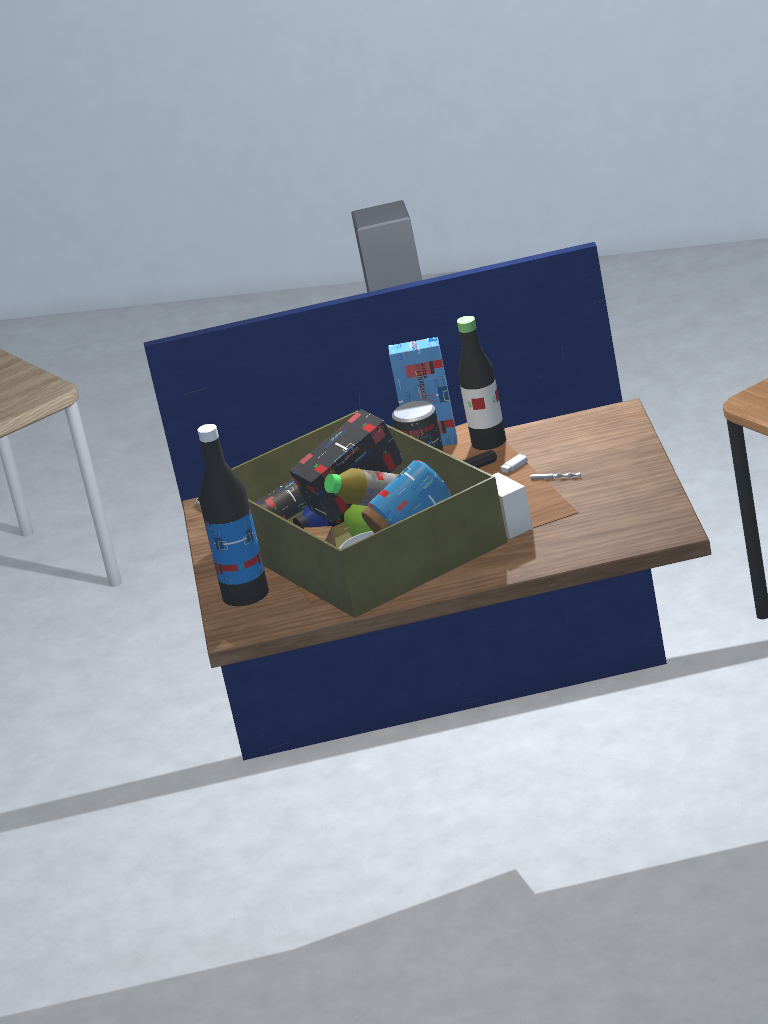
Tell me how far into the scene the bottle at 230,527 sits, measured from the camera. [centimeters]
Estimated at 518cm.
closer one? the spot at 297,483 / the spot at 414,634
Closer: the spot at 297,483
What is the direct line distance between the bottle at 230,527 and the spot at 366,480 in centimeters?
That's roughly 24cm.
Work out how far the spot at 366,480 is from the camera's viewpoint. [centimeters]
525cm or so.
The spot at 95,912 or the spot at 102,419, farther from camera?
My answer is the spot at 102,419.
